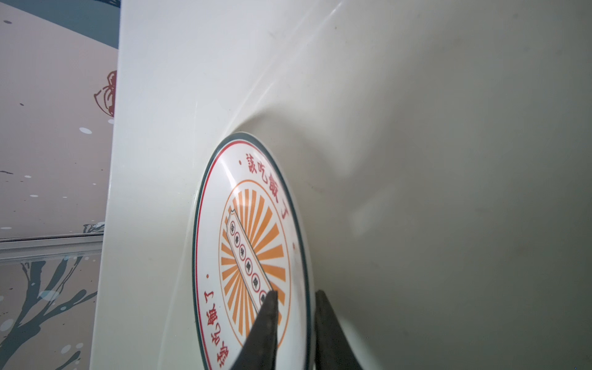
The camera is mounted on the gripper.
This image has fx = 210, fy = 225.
### Depth estimate for the point at (69, 125), please. Use cm. Round it. Just the number.
24

### Depth estimate for the point at (427, 46), please. Use cm. Round it. Just the number.
7

### Depth estimate for the point at (151, 34), please. Use cm. Round it. Just the number.
11

### Depth estimate for the point at (68, 187), please. Use cm. Round it. Just the number.
34

### Depth estimate for the point at (62, 104), please. Use cm. Round it. Just the number.
22

